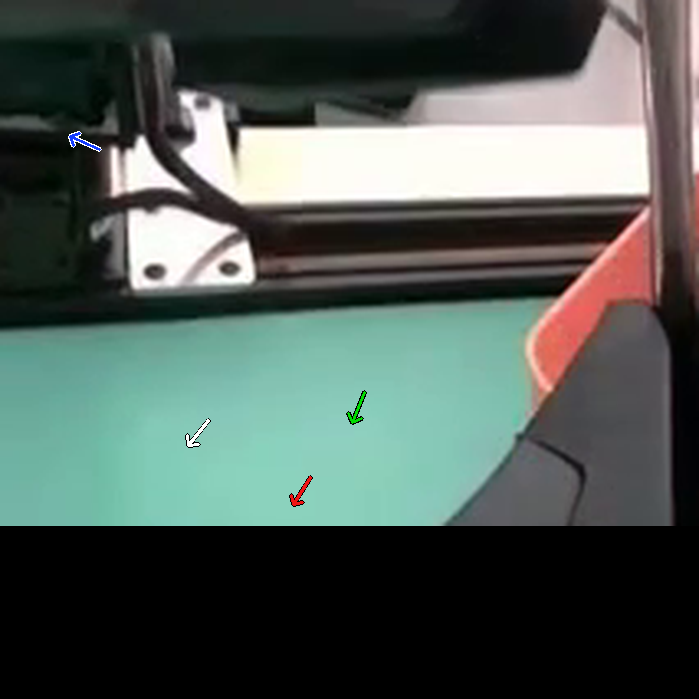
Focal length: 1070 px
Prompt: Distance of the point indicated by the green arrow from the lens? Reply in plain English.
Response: Maybe 42.5cm.

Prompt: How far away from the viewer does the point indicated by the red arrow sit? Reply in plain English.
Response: Looks like 38.8cm.

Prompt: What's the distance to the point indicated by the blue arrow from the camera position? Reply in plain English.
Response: It's about 43.3cm away.

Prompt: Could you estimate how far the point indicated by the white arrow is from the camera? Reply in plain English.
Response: It's roughly 41.0cm from the lens.

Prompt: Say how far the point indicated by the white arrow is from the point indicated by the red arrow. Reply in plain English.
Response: 4.7cm or so.

